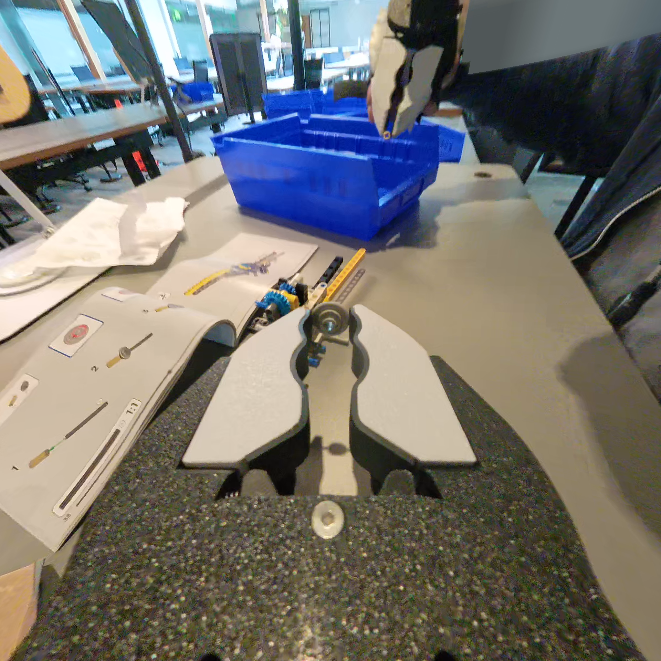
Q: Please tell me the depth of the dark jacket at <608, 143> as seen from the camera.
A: Roughly 0.36 m from the viewpoint.
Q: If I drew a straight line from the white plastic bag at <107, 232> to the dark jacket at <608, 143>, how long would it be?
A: 0.69 m or so.
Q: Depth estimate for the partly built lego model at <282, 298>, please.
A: Roughly 0.21 m from the viewpoint.
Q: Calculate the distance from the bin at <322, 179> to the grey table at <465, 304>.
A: My estimate is 0.23 m.
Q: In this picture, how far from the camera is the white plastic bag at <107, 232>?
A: Somewhere near 0.39 m.
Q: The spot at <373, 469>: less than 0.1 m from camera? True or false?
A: true
